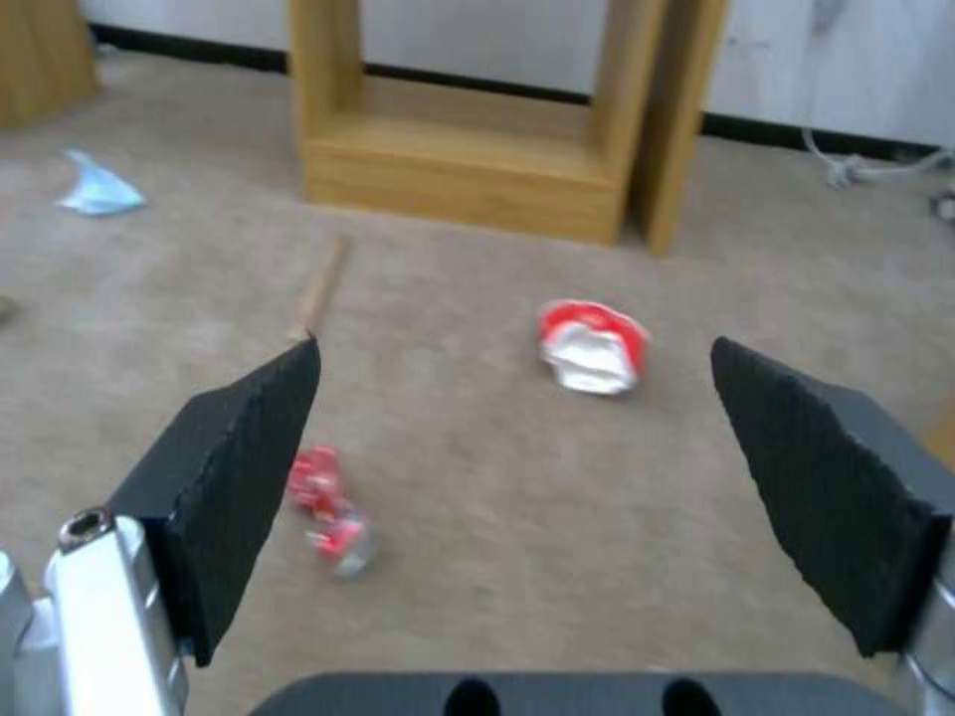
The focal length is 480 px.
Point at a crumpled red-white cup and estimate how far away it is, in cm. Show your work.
Pixel: (593, 349)
Edges: (539, 339), (646, 356)
Apparent span = √((646 - 539)² + (356 - 339)²) = 108 px
Real span ≈ 14.5 cm
Distance from the camera = focal length × real span / apparent span = 480 × 14.5 / 108 = 64.4 cm
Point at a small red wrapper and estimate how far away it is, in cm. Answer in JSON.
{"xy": [324, 502], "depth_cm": 48.2}
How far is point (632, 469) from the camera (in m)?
0.57
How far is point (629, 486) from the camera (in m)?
0.55
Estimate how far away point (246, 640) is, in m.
0.40
